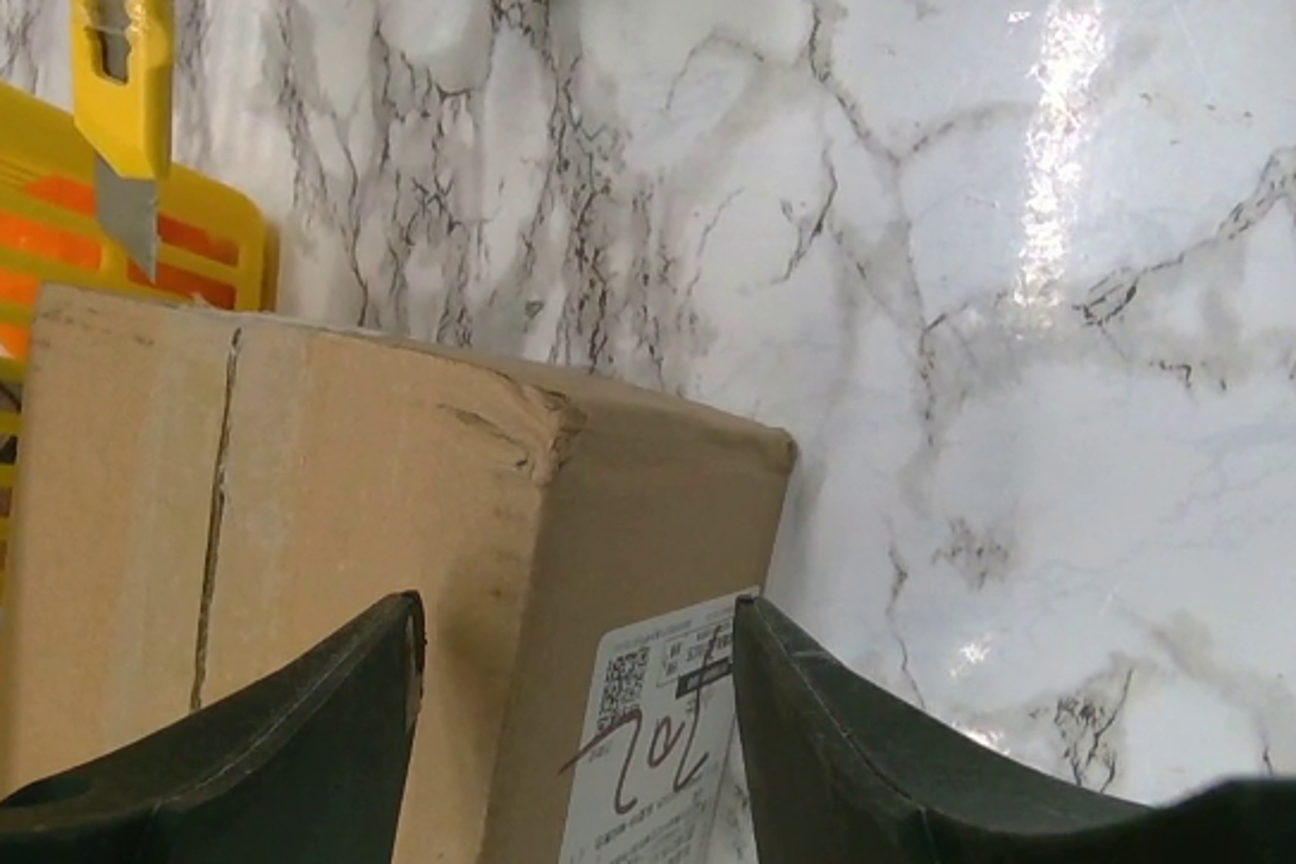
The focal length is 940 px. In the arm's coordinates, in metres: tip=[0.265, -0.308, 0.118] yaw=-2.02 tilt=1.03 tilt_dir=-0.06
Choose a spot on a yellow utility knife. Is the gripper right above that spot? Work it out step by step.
Yellow utility knife: at (139, 48)
Spot straight below the gripper: (805, 588)
Offset right in the picture ≈ -0.083 m
Offset up in the picture ≈ 0.105 m
Picture right, in the arm's axes = (cos(yaw), sin(yaw)) = (cos(-2.02), sin(-2.02)) = (-0.434, -0.901)
Picture up, in the arm's axes = (-sin(yaw), cos(yaw)) = (0.901, -0.434)
Move = offset right × picture right + offset up × picture up = -0.083 × (-0.434, -0.901) + 0.105 × (0.901, -0.434) = (0.131, 0.029) m
New position = tip + move = (0.265, -0.308) + (0.131, 0.029) = (0.396, -0.279) m
Length of the move = √(0.131² + 0.029²) = 0.134 m
Lined up (within 0.02 m)? 0.134 ≥ 0.02, so no
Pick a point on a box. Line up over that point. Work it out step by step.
Box: at (239, 478)
Spot straight below the gripper: (805, 588)
Offset right in the picture ≈ -0.077 m
Offset up in the picture ≈ 0.025 m
Picture right, in the arm's axes = (cos(yaw), sin(yaw)) = (cos(-2.02), sin(-2.02)) = (-0.434, -0.901)
Picture up, in the arm's axes = (-sin(yaw), cos(yaw)) = (0.901, -0.434)
Move = offset right × picture right + offset up × picture up = -0.077 × (-0.434, -0.901) + 0.025 × (0.901, -0.434) = (0.056, 0.059) m
New position = tip + move = (0.265, -0.308) + (0.056, 0.059) = (0.321, -0.249) m
Length of the move = √(0.056² + 0.059²) = 0.081 m
Lined up to begin with (within 0.02 m)? 0.081 ≥ 0.02, so no
